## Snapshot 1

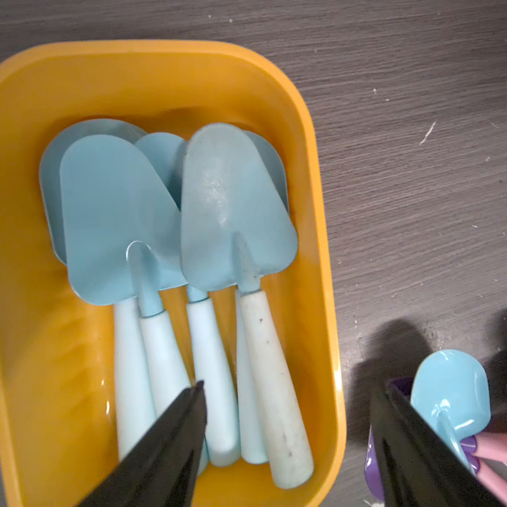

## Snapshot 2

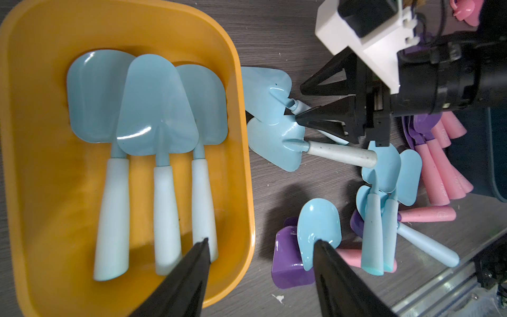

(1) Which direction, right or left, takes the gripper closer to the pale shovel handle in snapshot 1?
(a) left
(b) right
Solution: (a) left
